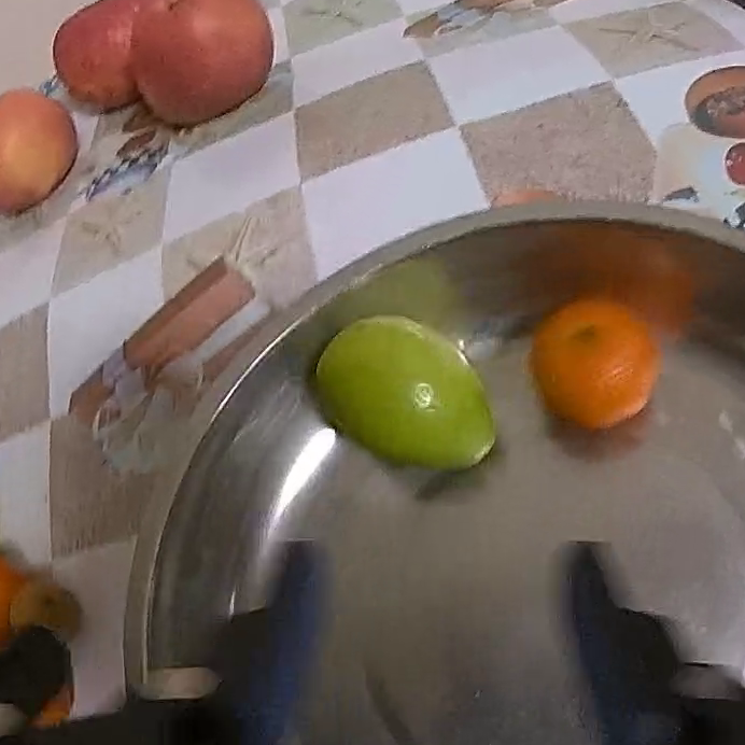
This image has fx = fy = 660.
- Laying a cloth over one half of the frame, left or right, which half leaves the small orange near (591, 356) covered?
- Right
- Suppose the small orange near (591, 356) gets nudged to the right in the picture; would it end up more centred?
- No
